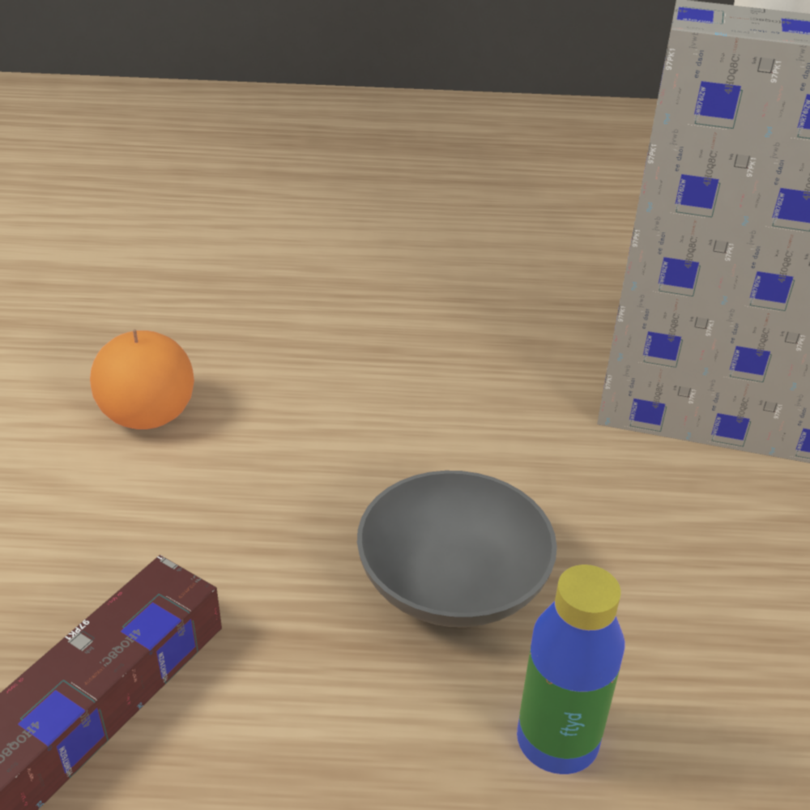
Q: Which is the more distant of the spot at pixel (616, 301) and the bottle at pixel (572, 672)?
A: the spot at pixel (616, 301)
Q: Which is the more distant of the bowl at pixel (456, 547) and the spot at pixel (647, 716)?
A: the bowl at pixel (456, 547)
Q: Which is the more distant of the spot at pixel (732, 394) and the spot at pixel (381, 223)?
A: the spot at pixel (381, 223)
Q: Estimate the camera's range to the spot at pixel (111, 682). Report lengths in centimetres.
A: 56 cm
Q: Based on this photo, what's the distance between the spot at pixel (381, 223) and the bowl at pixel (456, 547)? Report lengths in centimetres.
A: 43 cm
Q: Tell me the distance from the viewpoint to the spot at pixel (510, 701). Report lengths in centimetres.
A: 60 cm
